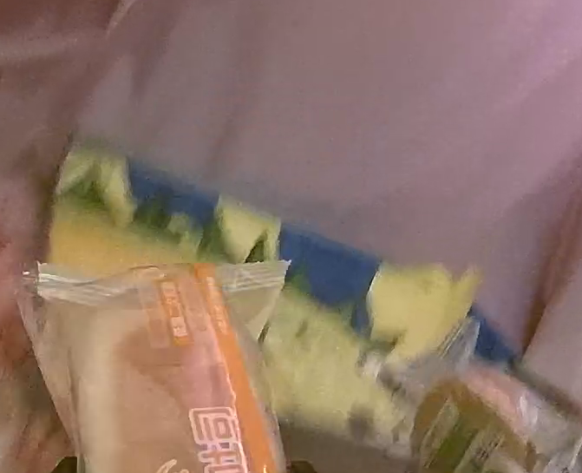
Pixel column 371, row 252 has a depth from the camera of 56.4 centimetres.
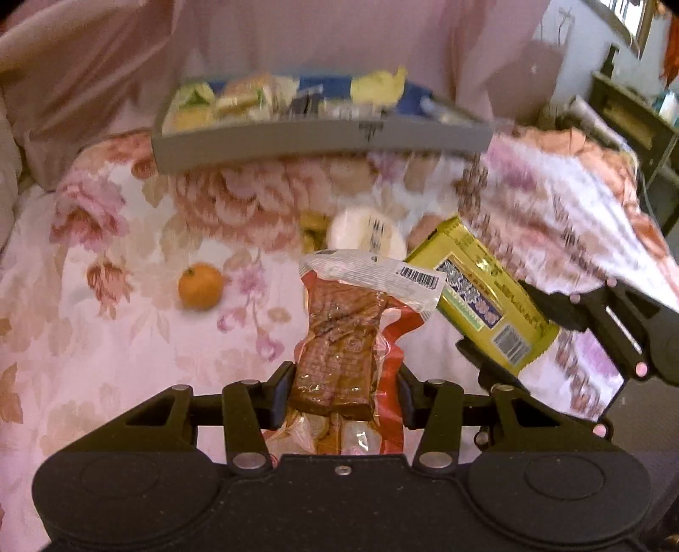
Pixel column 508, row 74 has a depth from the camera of 59.2 centimetres.
